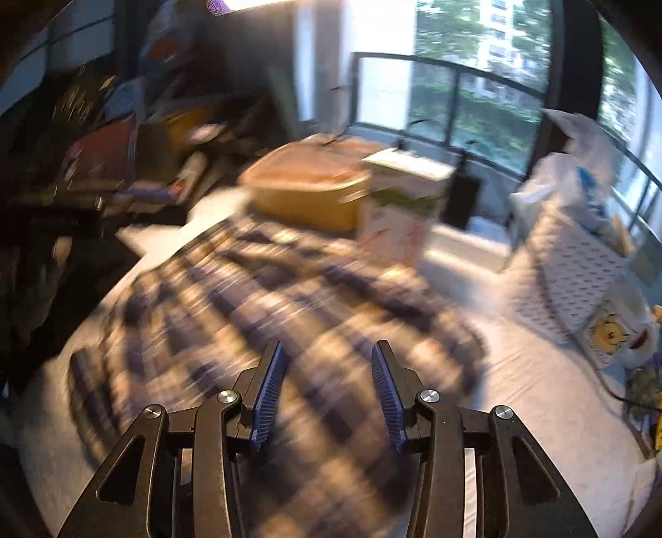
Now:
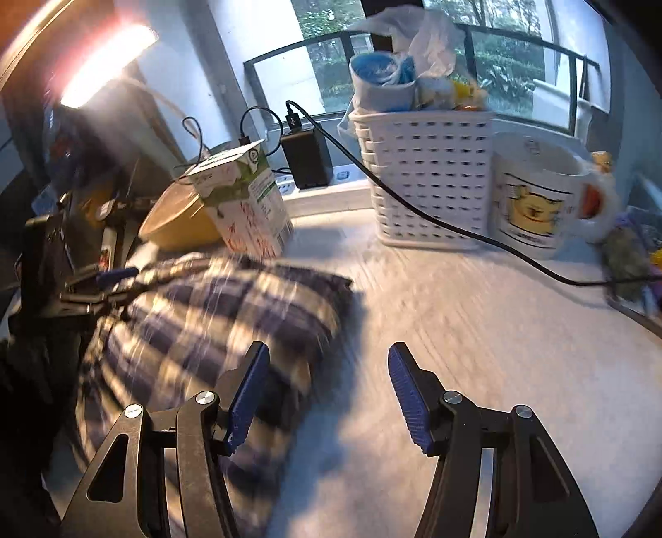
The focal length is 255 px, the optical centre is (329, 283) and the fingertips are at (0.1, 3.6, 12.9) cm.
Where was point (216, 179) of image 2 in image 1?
[399, 182]
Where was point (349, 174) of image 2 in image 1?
[483, 229]
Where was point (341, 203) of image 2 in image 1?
[472, 256]
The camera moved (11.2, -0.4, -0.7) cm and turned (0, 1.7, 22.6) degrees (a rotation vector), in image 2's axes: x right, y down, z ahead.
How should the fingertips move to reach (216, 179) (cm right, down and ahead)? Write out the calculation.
Match in image 1: (399, 182)
Lens distortion: too large to triangulate
Depth by eye ≈ 18.8 cm
Right of the camera ≈ -9.6 cm
Down from the camera ≈ -8.8 cm
From the fingertips = (right, down, depth) - fingertips = (-9.6, -8.8, 18.8) - (0.1, 3.6, 12.9) = (-9.7, -12.4, 5.9) cm
Would closing now pinch that exact spot? no
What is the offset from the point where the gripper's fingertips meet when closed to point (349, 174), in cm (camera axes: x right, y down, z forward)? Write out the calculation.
Match in image 1: (483, 229)
Lens distortion: too large to triangulate
Depth by eye ≈ 27.3 cm
Right of the camera ≈ 2.3 cm
Down from the camera ≈ -12.5 cm
From the fingertips = (right, down, depth) - fingertips = (2.3, -12.5, 27.3) - (0.1, 3.6, 12.9) = (2.2, -16.1, 14.4) cm
Would closing now pinch that exact spot? no
